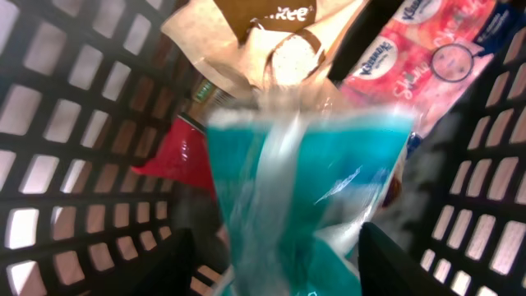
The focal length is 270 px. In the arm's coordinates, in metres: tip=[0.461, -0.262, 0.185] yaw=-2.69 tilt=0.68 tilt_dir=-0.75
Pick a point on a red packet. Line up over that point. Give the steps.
Red packet: at (177, 156)
Going straight down, the gripper lands at: (301, 220)
Gap right in the image ≈ -0.105 m
Gap up in the image ≈ 0.049 m
Image right, in the arm's axes = (cos(yaw), sin(yaw)) = (cos(-2.69), sin(-2.69)) = (-0.900, -0.436)
Image up, in the arm's axes = (-sin(yaw), cos(yaw)) = (0.436, -0.900)
Move = gap right × image right + gap up × image up = -0.105 × (-0.900, -0.436) + 0.049 × (0.436, -0.900) = (0.116, 0.002) m
Target = tip + move = (0.461, -0.262) + (0.116, 0.002) = (0.577, -0.260) m
Distance to move = √(0.116² + 0.002²) = 0.116 m
Lined up to begin with (within 0.02 m)? 0.116 ≥ 0.02, so no
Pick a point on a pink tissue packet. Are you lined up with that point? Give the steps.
Pink tissue packet: at (427, 57)
Going straight down, the gripper lands at: (301, 220)
Gap right in the image ≈ 0.090 m
Gap up in the image ≈ 0.113 m
Image right, in the arm's axes = (cos(yaw), sin(yaw)) = (cos(-2.69), sin(-2.69)) = (-0.900, -0.436)
Image up, in the arm's axes = (-sin(yaw), cos(yaw)) = (0.436, -0.900)
Move = gap right × image right + gap up × image up = 0.090 × (-0.900, -0.436) + 0.113 × (0.436, -0.900) = (-0.032, -0.141) m
Target = tip + move = (0.461, -0.262) + (-0.032, -0.141) = (0.429, -0.403) m
Distance to move = √((-0.032)² + (-0.141)²) = 0.145 m
Lined up (within 0.02 m)? 0.145 ≥ 0.02, so no
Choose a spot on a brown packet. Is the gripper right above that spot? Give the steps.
Brown packet: at (271, 34)
Going straight down, the gripper lands at: (301, 220)
Gap right in the image ≈ -0.016 m
Gap up in the image ≈ 0.132 m
Image right, in the arm's axes = (cos(yaw), sin(yaw)) = (cos(-2.69), sin(-2.69)) = (-0.900, -0.436)
Image up, in the arm's axes = (-sin(yaw), cos(yaw)) = (0.436, -0.900)
Move = gap right × image right + gap up × image up = -0.016 × (-0.900, -0.436) + 0.132 × (0.436, -0.900) = (0.072, -0.112) m
Target = tip + move = (0.461, -0.262) + (0.072, -0.112) = (0.533, -0.374) m
Distance to move = √(0.072² + (-0.112)²) = 0.133 m
Lined up (within 0.02 m)? 0.133 ≥ 0.02, so no
